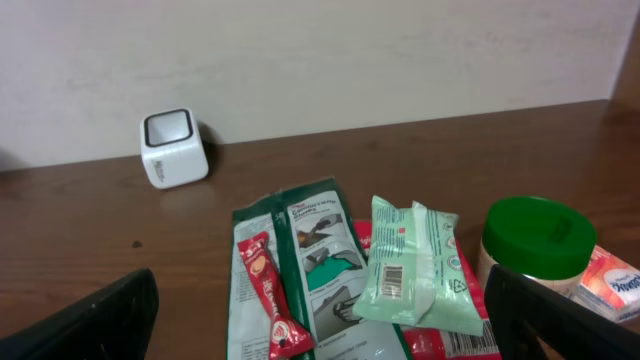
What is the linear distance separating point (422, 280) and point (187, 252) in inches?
10.51

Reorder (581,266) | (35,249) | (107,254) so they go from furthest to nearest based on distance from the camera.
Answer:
(35,249) → (107,254) → (581,266)

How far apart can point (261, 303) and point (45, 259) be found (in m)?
0.308

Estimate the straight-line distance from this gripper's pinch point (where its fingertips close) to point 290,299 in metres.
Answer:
0.189

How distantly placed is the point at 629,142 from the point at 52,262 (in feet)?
2.556

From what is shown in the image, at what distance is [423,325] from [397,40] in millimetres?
452

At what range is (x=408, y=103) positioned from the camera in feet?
1.924

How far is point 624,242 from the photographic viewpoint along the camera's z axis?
0.307m

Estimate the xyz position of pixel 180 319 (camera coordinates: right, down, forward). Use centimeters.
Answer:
(-12.5, 12.9, 29.4)

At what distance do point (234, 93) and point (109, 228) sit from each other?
0.288 metres

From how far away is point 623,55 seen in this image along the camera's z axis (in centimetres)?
55.2

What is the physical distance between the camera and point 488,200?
15.20 inches

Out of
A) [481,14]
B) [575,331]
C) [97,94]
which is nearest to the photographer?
[575,331]

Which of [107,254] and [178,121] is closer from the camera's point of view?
[107,254]

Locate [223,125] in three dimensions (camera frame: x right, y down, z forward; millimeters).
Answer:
(-173, -98, 600)

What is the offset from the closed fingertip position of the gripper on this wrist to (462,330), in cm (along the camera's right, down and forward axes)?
(9.9, 6.8, 12.4)

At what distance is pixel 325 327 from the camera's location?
0.778 ft

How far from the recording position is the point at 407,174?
1.496 feet

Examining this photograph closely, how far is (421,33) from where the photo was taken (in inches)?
20.64

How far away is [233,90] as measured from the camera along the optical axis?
22.24 inches

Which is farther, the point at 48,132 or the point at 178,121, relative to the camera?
the point at 48,132

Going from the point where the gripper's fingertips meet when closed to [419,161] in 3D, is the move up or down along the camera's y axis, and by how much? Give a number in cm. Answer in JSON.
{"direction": "up", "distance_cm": 6.0}

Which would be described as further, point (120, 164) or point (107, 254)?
point (120, 164)

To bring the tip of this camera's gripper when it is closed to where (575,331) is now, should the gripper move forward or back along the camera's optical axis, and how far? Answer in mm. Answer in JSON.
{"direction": "back", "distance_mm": 32}

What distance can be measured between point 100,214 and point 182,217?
0.446 ft

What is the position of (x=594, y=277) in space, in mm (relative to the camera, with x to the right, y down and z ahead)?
(217, 77, 251)

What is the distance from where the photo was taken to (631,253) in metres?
0.296
